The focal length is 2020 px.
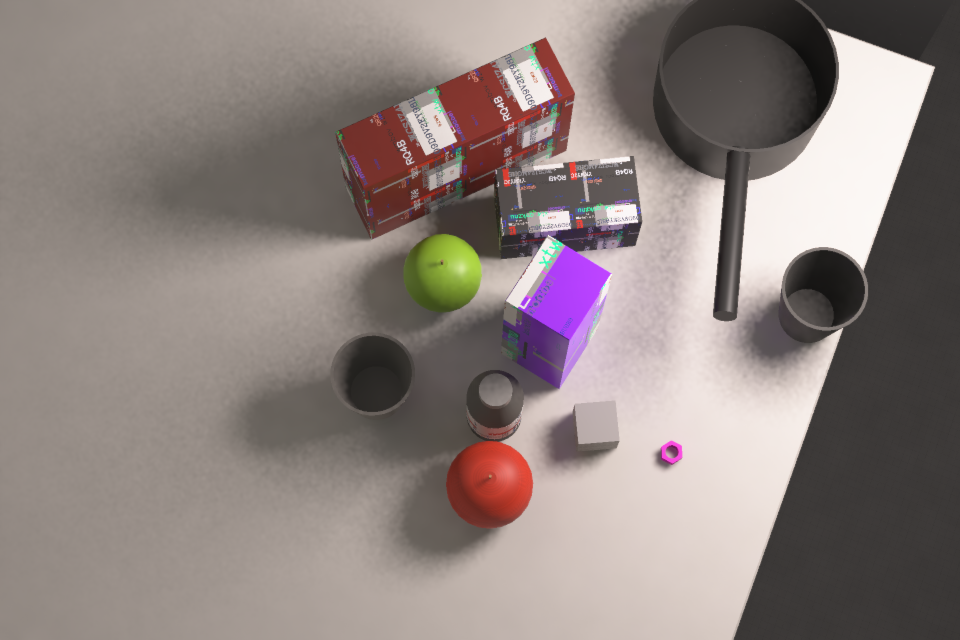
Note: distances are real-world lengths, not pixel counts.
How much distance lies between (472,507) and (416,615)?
0.401 ft

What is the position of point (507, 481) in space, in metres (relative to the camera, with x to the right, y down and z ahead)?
(0.025, 0.146, 1.827)

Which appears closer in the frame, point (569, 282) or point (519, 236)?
point (569, 282)

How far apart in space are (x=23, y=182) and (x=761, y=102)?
72.9 cm

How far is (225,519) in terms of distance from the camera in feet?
6.199

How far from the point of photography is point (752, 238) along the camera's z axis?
77.16 inches

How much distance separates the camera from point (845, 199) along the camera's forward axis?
6.464 ft

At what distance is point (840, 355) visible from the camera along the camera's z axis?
2.646 meters

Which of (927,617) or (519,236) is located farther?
(927,617)

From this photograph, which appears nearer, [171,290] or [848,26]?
[171,290]

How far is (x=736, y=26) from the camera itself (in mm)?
2009

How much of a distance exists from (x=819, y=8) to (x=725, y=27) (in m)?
0.372

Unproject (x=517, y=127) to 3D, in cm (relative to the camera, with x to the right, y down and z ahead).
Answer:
(3.4, -17.6, 184.0)

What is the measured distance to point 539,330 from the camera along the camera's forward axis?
1759 millimetres

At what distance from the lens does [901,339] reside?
2.651 metres

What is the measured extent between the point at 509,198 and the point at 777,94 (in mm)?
308

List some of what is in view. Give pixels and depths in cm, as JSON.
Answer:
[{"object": "cup", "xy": [372, 375], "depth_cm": 192.0}]

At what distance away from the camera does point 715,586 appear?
1.877 meters
